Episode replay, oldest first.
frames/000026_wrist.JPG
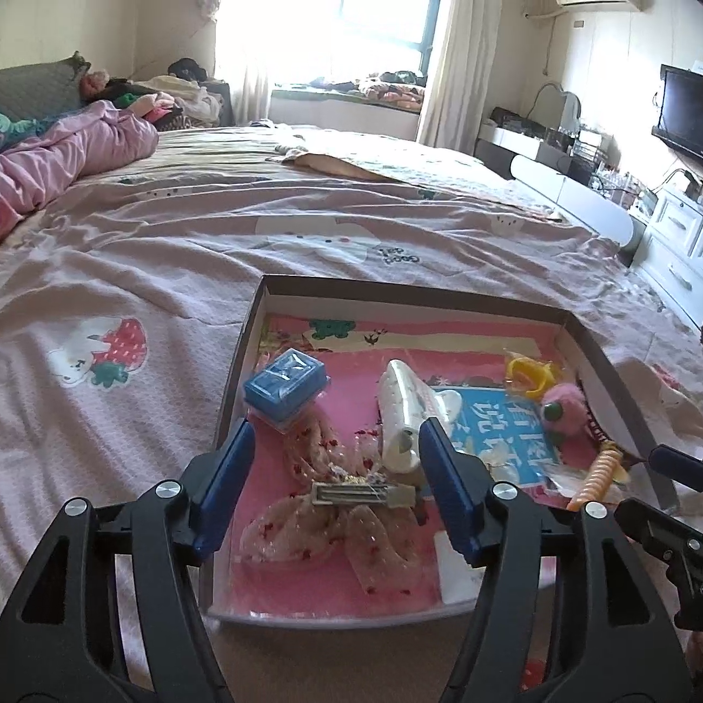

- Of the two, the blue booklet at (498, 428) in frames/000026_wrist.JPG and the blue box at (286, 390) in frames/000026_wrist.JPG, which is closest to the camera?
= blue box
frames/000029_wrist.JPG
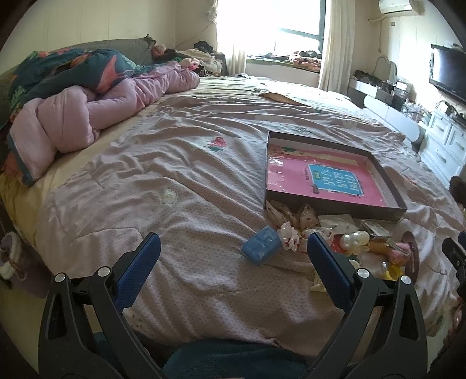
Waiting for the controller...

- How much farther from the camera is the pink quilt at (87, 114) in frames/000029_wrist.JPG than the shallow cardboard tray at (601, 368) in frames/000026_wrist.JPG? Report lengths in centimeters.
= 18
